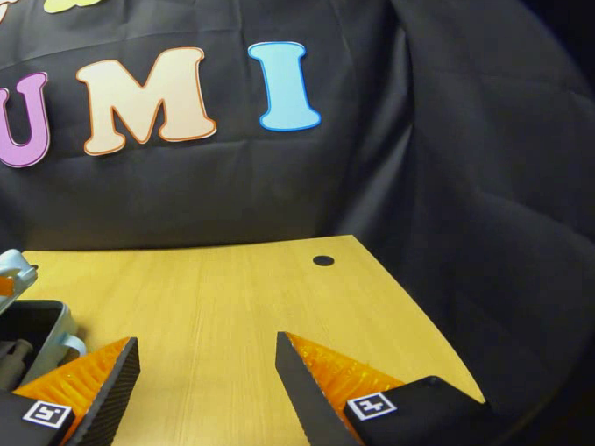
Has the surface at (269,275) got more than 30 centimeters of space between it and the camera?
Yes.
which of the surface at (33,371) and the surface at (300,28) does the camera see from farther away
The surface at (300,28).
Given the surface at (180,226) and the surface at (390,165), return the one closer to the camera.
The surface at (180,226).
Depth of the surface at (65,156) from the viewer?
54.8 centimeters.
